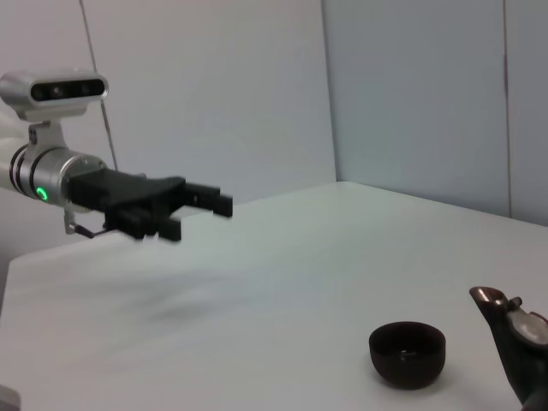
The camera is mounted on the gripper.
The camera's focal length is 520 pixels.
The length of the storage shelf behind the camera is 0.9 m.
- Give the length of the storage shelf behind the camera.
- The storage shelf is 0.9 m long.
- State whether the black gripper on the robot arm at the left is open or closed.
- The gripper on the left arm looks open.
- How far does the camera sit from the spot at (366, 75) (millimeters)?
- 856 mm
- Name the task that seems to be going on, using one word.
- Pouring
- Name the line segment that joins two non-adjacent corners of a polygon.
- A diagonal
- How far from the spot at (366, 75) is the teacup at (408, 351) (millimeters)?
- 588 mm
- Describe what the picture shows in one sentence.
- A robot arm with a black gripper and a mounted camera reaches over a white table that holds a small black bowl-like cup, with a dark spouted vessel partly visible at the right edge.
